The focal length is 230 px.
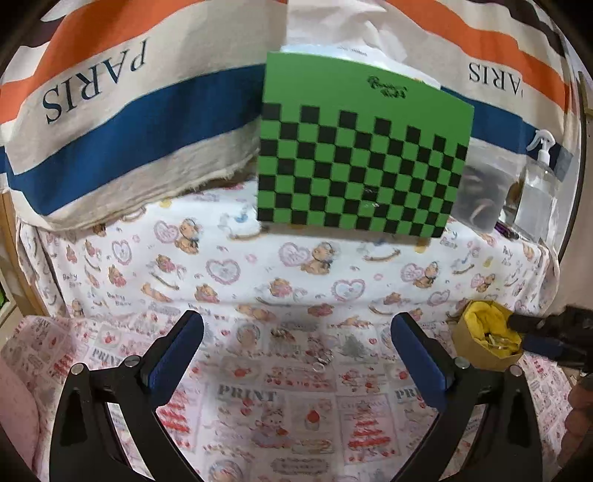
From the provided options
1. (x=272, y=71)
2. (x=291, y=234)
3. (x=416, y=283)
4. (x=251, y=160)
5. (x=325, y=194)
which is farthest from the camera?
(x=251, y=160)

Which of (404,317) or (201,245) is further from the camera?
(201,245)

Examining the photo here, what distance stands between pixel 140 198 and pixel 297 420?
0.834 feet

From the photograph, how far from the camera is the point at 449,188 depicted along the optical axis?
0.161 m

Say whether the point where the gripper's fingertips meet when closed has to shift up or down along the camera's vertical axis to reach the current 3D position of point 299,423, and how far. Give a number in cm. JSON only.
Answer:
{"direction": "down", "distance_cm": 11.6}

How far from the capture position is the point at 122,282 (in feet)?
0.751

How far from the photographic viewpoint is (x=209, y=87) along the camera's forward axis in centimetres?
15.4

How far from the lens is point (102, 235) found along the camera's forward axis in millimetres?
202

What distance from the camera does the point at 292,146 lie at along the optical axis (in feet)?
0.482

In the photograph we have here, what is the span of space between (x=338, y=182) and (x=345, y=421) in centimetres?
20.3

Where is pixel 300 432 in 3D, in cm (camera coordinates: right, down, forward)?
(0.4, 15.5, 14.4)

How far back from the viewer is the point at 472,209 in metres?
0.223

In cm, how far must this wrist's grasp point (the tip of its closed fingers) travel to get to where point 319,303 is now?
11.9

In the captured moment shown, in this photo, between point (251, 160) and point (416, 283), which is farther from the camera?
point (251, 160)

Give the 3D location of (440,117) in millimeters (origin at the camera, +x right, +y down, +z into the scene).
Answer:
(114, -101, 129)

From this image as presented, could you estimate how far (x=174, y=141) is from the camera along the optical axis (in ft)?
0.553

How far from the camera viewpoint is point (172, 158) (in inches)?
7.02

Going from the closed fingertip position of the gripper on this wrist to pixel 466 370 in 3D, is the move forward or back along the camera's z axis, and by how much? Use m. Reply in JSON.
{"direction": "back", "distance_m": 0.075}

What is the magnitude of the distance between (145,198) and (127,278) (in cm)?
11.3

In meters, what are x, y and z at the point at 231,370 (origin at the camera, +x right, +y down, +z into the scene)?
(-0.062, 0.121, 0.194)

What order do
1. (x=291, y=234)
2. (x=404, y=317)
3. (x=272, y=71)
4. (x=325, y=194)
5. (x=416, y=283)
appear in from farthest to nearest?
1. (x=416, y=283)
2. (x=291, y=234)
3. (x=325, y=194)
4. (x=272, y=71)
5. (x=404, y=317)

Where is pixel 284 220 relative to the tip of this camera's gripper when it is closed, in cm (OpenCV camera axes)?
(-0.8, -5.6, 4.7)

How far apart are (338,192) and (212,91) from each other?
14.4 centimetres

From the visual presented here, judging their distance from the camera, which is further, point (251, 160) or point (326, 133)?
point (251, 160)

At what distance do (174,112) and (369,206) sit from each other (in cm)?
18.4

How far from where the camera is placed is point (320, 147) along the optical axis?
147 millimetres

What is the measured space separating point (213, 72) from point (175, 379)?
22.0 centimetres
